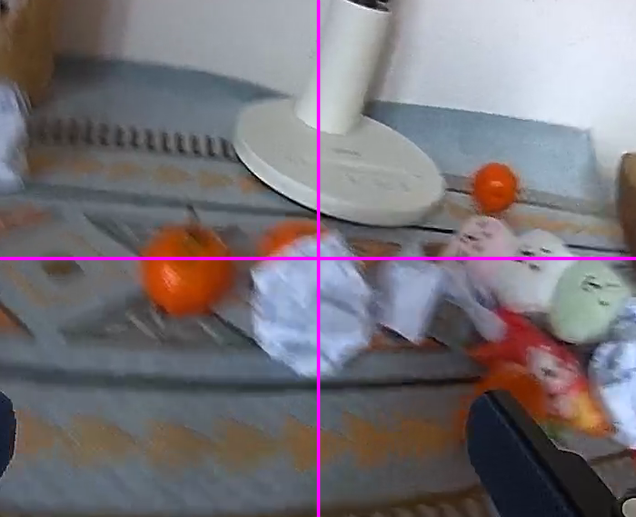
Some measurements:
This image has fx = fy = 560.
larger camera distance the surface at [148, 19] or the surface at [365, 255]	The surface at [148, 19].
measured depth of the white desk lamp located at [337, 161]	379 mm.
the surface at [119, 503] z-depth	163 mm.
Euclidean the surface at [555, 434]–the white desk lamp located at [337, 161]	225 mm.
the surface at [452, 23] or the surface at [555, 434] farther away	The surface at [452, 23].
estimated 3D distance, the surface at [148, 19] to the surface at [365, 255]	256 mm.
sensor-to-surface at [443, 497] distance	207 mm.
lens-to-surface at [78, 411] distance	185 mm.
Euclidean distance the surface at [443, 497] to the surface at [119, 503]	124 mm.
